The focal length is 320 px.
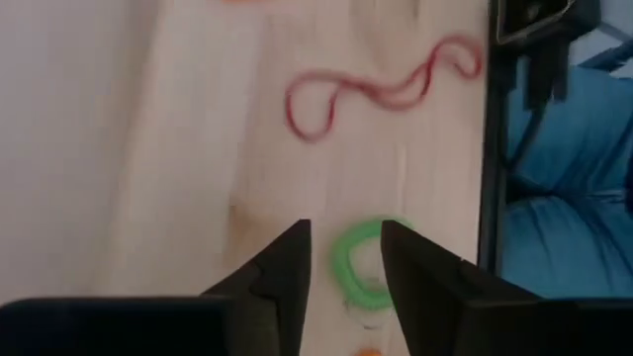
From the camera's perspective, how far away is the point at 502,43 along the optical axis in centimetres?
20.2

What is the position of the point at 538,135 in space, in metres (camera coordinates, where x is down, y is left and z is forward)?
(-0.031, -0.150, 0.217)

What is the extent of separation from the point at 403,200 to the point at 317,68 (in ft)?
0.280

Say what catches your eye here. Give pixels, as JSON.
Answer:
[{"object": "green band", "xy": [358, 261]}]

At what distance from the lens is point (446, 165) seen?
0.627 ft

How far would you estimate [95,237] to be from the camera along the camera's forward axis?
0.424 ft

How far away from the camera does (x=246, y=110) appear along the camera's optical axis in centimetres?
15.5

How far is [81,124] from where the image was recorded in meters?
0.132

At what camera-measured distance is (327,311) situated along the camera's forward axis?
0.158 meters

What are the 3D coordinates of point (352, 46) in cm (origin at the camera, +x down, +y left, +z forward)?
(-7.5, -1.9, 17.8)

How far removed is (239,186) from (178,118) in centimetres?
4.1

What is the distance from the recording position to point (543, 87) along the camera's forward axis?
0.638ft

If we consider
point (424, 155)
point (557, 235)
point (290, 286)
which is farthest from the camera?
point (557, 235)

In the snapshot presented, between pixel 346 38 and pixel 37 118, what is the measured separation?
148 mm

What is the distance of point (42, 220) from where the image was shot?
124 millimetres

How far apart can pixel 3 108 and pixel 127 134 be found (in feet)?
0.141

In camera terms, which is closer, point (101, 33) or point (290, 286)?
point (290, 286)

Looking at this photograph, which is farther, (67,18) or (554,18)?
(554,18)
